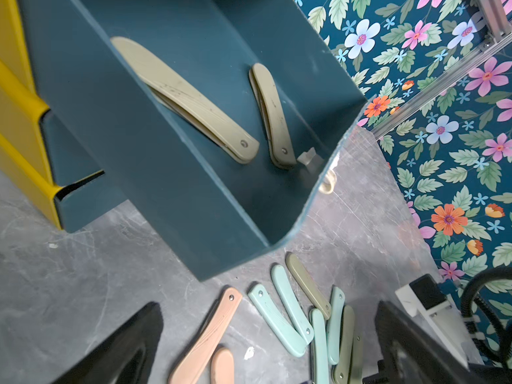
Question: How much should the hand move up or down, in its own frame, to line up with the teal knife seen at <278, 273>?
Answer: 14.8 centimetres down.

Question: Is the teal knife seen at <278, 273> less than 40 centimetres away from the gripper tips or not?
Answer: Yep.

